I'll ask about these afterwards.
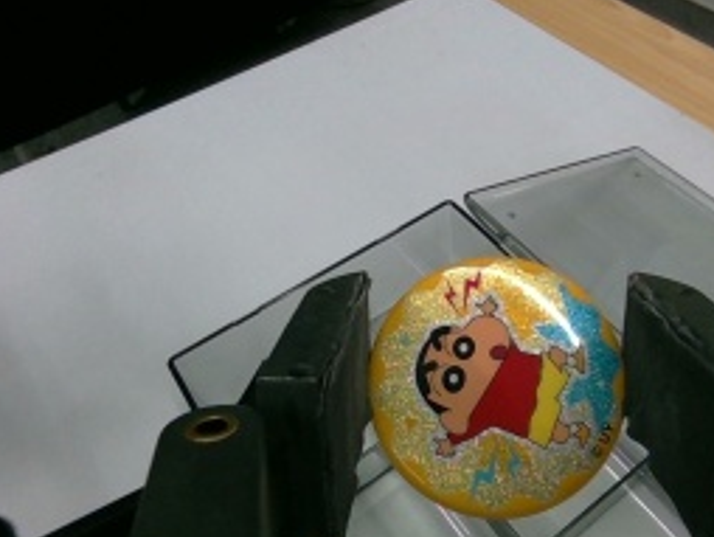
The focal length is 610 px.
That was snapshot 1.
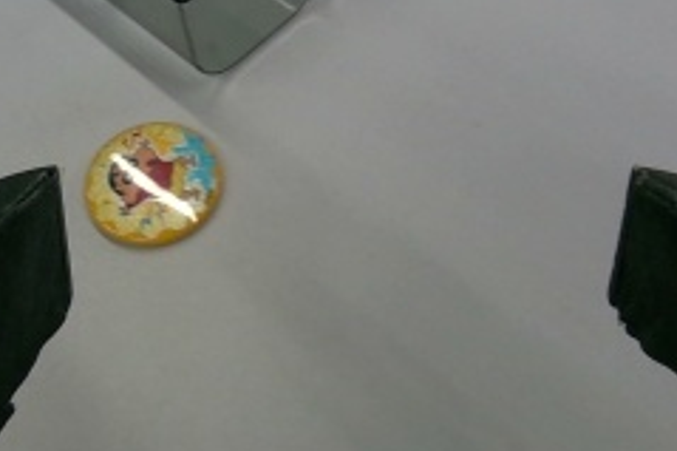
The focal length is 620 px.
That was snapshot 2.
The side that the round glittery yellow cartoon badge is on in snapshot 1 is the right.
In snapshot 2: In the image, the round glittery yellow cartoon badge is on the left.
